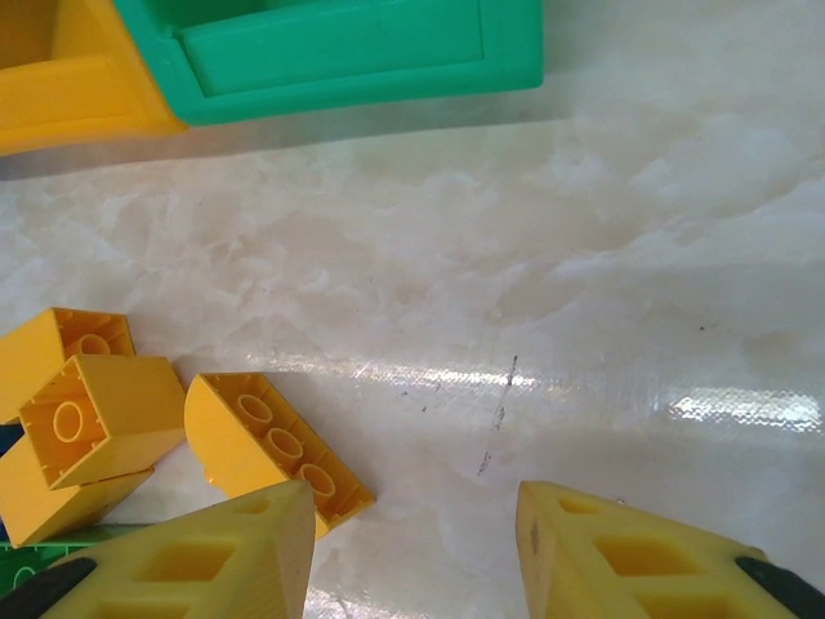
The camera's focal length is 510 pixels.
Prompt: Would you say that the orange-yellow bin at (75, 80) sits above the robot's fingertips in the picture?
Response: Yes.

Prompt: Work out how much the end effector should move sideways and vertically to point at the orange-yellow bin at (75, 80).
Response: Left 11.6cm, up 7.0cm.

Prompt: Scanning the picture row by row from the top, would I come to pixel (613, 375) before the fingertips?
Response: Yes.

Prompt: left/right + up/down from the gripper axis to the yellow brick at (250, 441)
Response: Left 4.9cm, down 2.7cm.

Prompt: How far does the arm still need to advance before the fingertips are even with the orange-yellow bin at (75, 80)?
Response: Approx. 12.1cm.

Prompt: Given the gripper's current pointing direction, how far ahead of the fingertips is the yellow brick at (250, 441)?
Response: Approx. 5.1cm.

